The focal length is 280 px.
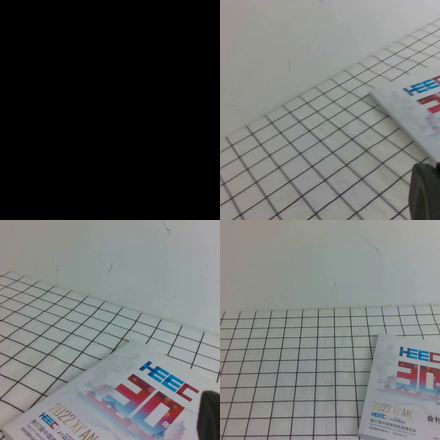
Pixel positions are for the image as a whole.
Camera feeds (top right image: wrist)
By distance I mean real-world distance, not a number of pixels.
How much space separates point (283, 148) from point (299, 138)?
0.119ft

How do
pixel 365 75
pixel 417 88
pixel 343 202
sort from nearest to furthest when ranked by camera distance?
pixel 343 202 < pixel 417 88 < pixel 365 75

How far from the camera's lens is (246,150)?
549 millimetres

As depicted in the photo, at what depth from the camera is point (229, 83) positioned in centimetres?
53.6

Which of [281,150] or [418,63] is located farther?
[418,63]

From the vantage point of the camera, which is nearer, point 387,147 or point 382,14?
point 387,147

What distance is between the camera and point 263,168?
50.9 cm

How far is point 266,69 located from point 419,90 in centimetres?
32.2

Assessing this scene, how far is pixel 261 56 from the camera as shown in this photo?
21.61 inches

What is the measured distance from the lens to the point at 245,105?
1.911 ft

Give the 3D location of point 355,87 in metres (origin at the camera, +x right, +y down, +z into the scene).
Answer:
(0.060, -0.052, 0.651)

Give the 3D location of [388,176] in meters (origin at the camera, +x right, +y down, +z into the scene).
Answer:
(0.096, 0.109, 0.456)

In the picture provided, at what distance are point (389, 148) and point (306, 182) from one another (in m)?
0.159

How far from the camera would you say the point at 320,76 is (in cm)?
66.9

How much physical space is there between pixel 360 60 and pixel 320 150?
12.18 inches

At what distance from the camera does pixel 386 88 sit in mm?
614

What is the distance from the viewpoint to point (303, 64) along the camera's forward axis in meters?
0.621
